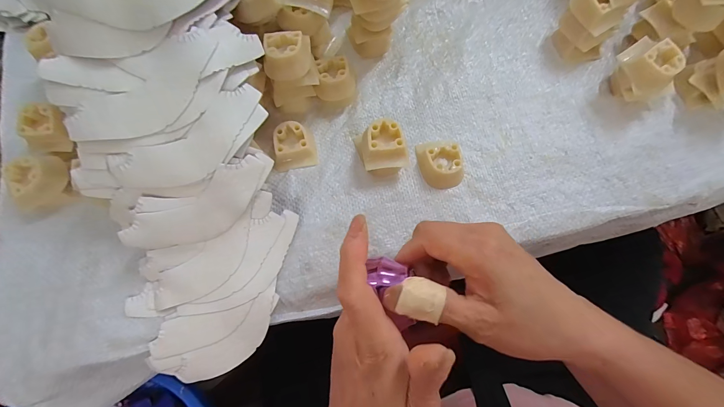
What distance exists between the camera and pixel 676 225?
0.92 meters

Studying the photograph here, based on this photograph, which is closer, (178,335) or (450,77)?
(178,335)

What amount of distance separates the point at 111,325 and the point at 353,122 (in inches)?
10.36

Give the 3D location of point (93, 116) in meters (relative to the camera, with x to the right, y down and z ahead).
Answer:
(-0.185, -0.060, 0.210)

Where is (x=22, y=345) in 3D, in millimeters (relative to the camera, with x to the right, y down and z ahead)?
(-265, 111, 238)

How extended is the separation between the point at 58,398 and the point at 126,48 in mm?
272

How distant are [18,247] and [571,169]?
1.604 feet

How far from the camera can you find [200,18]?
0.691 ft

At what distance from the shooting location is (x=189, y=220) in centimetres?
23.0

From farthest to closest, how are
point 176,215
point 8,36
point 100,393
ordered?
1. point 8,36
2. point 100,393
3. point 176,215

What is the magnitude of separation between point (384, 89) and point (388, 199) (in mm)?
114

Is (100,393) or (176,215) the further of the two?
(100,393)

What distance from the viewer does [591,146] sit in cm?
28.4

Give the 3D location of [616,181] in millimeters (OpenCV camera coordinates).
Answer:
(229, -20, 274)

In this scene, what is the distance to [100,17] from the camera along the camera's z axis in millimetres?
195

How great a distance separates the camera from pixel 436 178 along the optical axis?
0.872ft

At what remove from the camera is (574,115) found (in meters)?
0.29

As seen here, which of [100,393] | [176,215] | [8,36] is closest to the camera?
[176,215]

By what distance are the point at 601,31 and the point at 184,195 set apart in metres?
0.39

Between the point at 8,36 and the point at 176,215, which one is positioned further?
the point at 8,36

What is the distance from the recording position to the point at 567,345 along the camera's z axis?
0.540 feet

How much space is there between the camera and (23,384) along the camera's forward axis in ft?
0.76

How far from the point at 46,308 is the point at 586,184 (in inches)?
18.46
